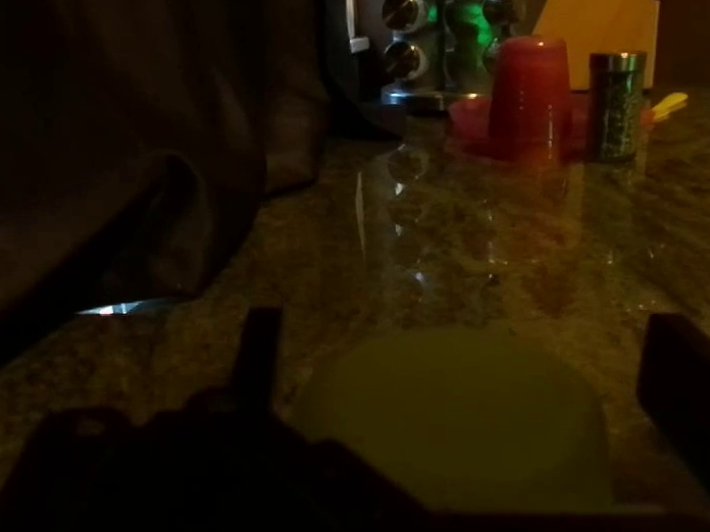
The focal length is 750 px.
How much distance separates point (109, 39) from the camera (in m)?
0.509

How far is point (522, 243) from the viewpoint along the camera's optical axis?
46.8cm

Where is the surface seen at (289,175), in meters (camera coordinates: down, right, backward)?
(-0.075, -0.055, -0.620)

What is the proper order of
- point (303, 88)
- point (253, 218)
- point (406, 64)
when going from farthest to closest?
point (406, 64)
point (303, 88)
point (253, 218)

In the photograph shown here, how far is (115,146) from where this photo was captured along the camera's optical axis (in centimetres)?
43.1

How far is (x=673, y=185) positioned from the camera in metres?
0.571

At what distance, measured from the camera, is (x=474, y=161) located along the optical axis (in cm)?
68.7

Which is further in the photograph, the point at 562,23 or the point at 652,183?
the point at 562,23

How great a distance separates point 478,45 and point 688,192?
0.413m

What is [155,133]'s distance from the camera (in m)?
0.534

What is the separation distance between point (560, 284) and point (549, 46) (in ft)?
1.071

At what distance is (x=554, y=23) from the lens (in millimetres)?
985

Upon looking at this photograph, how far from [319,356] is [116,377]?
0.090 m

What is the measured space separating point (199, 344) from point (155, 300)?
2.54 inches

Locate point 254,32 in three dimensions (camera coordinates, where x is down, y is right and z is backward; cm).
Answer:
(-24.3, -10.5, -77.1)

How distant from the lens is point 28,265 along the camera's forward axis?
34.2 centimetres

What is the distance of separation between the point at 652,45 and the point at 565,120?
1.312 feet

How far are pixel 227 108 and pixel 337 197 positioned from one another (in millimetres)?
122

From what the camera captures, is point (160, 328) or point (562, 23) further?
point (562, 23)

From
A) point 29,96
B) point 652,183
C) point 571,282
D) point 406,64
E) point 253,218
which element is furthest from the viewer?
point 406,64

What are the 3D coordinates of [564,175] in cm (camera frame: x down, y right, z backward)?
(-7.4, 17.1, -62.0)

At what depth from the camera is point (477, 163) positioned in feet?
2.224

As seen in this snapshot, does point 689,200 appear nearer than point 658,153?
Yes
